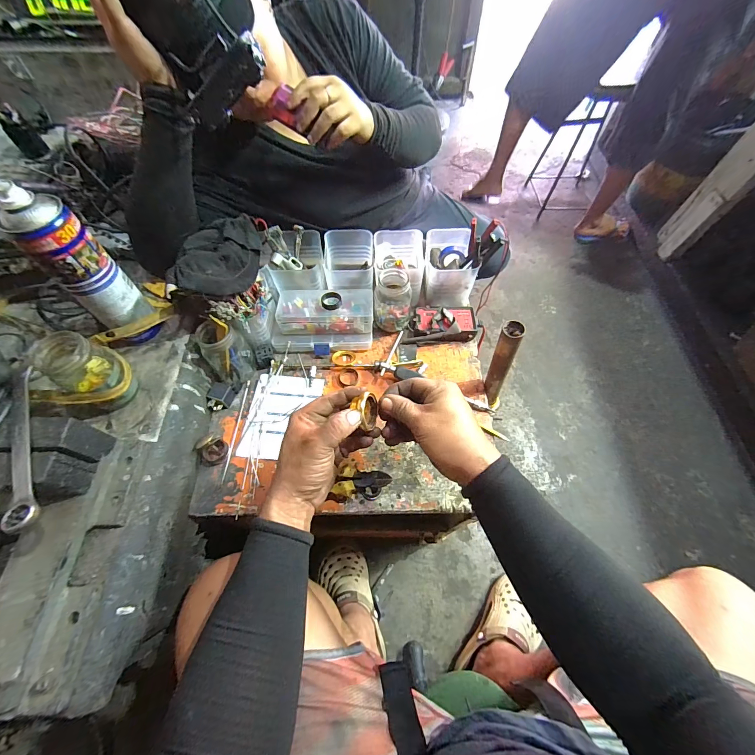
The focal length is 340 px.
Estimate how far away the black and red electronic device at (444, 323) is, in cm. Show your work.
Opposite edges: (405, 330), (478, 328)
Real span: about 12.9 cm
Span in pixels = sqrt((478 - 405)^2 + (330 - 328)^2) = 73 px
Distance from the camera = focal length * real span / span in pixels = 340 * 12.9 / 73 = 60.1 cm
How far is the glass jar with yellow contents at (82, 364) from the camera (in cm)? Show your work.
Opposite edges: (29, 368), (131, 368)
Real span: about 13.0 cm
Span in pixels = 131 - 29 = 102 px
Distance from the camera = focal length * real span / span in pixels = 340 * 13.0 / 102 = 43.3 cm
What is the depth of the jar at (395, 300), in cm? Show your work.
Opposite edges: (393, 267), (392, 333)
Real span: about 11.4 cm
Span in pixels = sqrt((393 - 392)^2 + (333 - 267)^2) = 66 px
Distance from the camera = focal length * real span / span in pixels = 340 * 11.4 / 66 = 58.7 cm
